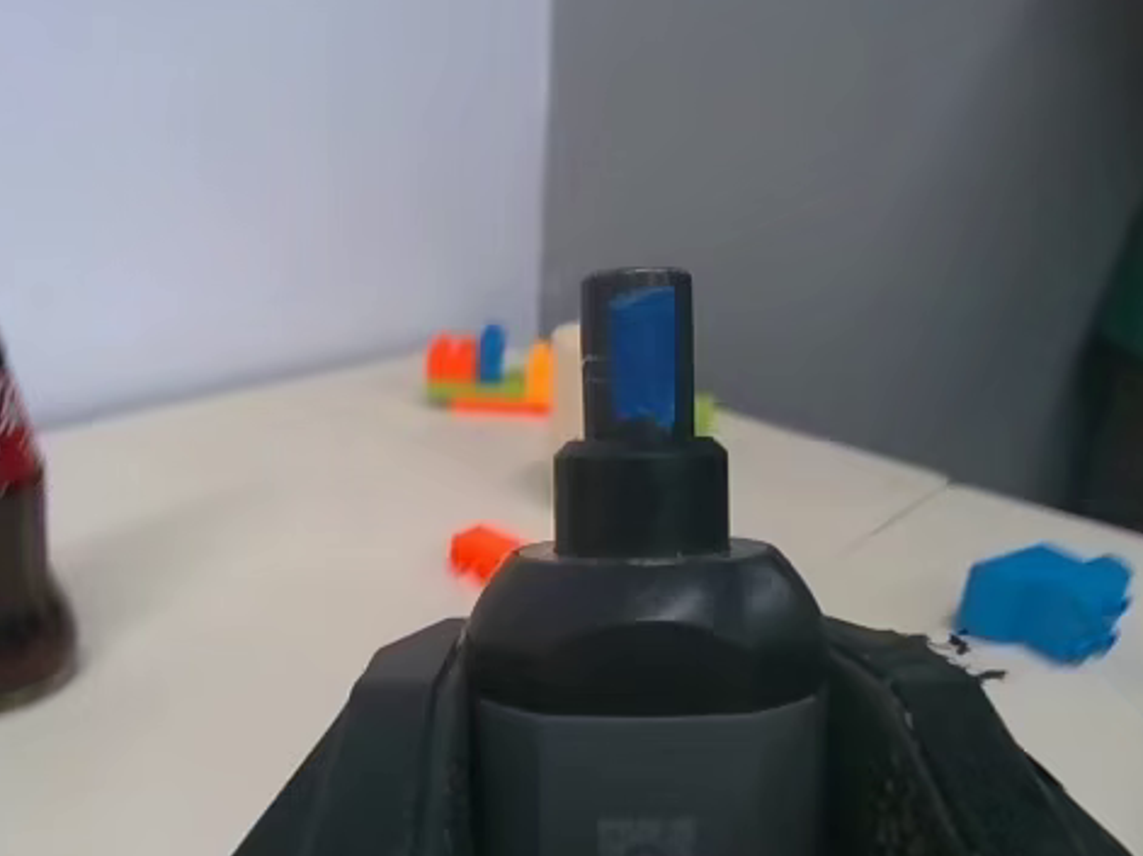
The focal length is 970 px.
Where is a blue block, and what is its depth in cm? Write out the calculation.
Pixel: (1047, 600)
Edges: (969, 574), (1118, 619)
Apparent size = sqrt((1118 - 969)^2 + (619 - 574)^2) = 156 px
True size: about 6.1 cm
Distance from the camera = focal length * true size / apparent size = 970 * 6.1 / 156 = 37.9 cm
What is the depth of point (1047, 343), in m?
0.867
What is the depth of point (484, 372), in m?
0.650
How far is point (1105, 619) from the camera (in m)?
0.388
